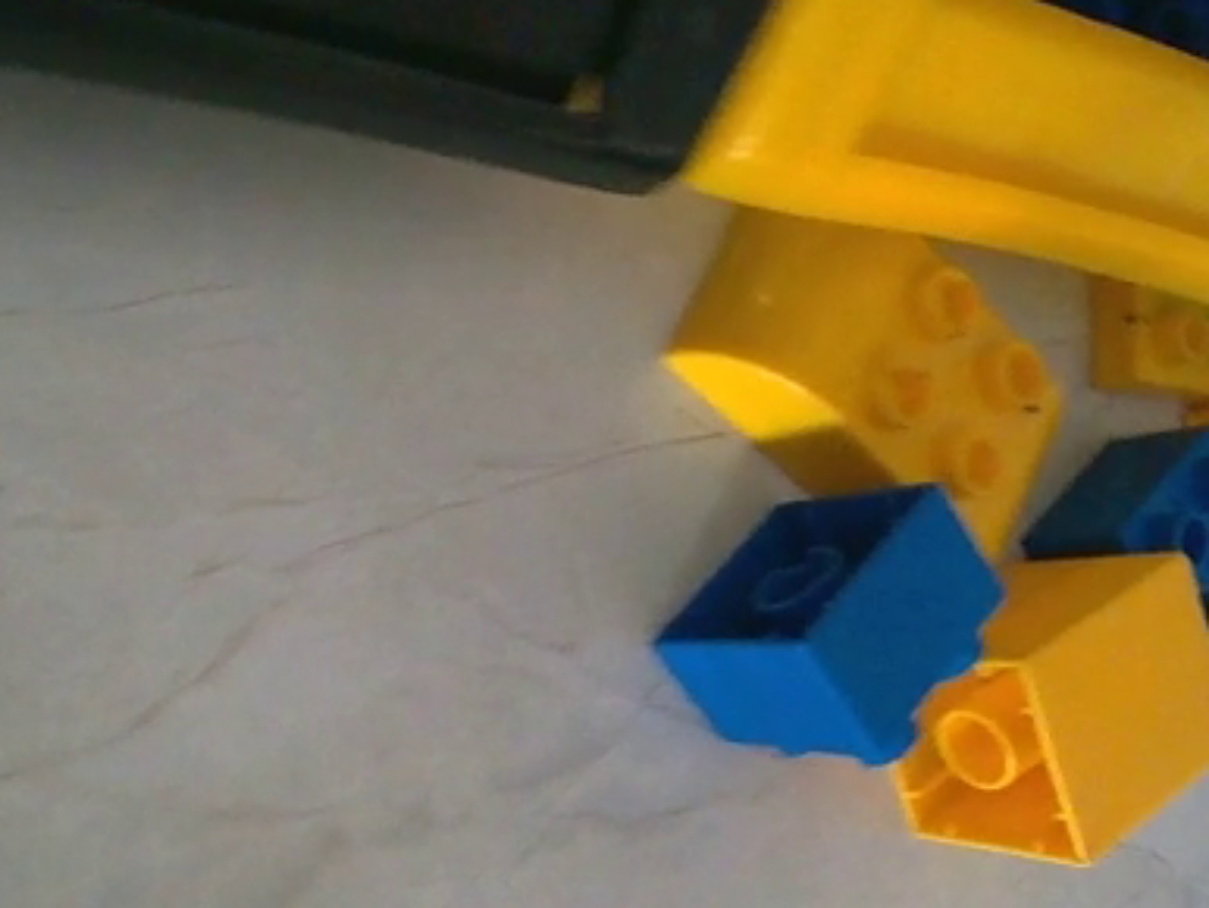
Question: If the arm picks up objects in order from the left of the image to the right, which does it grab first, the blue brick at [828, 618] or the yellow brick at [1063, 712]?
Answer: the blue brick

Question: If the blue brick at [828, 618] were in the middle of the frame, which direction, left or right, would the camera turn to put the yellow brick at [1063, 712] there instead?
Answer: right

